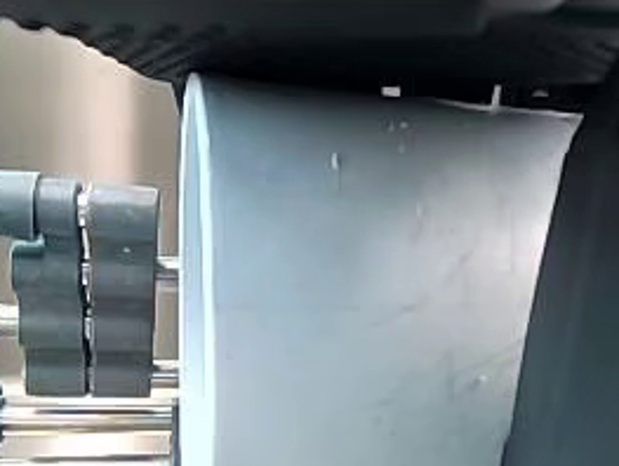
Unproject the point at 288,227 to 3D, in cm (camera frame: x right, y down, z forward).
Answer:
(-0.2, -0.1, 7.5)

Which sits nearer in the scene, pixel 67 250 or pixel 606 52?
pixel 606 52

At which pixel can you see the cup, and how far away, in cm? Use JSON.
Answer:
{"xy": [342, 365], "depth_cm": 7.4}

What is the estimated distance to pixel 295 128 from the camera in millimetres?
79

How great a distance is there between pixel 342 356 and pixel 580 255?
2.7 cm

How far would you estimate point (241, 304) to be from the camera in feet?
0.241

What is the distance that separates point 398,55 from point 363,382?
3.4 cm

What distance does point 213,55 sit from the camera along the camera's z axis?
74mm

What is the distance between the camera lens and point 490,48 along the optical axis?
0.220 feet

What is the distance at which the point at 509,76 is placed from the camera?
0.078 metres

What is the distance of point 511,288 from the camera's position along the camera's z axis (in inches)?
2.98

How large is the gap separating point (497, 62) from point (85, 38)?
0.130 feet

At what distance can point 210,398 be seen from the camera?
0.074 m

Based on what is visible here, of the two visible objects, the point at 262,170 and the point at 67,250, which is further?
the point at 67,250

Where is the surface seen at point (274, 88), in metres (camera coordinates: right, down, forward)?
(-0.004, -0.016, 0.082)

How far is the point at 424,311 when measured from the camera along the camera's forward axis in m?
0.075
